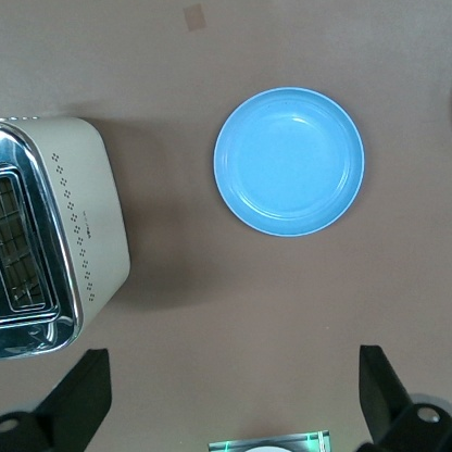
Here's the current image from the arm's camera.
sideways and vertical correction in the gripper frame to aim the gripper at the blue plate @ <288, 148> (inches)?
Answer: right 1.7in, then up 3.6in
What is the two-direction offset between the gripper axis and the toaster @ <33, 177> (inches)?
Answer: left 8.4in, then up 2.3in
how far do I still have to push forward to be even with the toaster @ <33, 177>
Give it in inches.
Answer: 9.8in
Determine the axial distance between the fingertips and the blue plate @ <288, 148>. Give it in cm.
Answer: 41.5cm
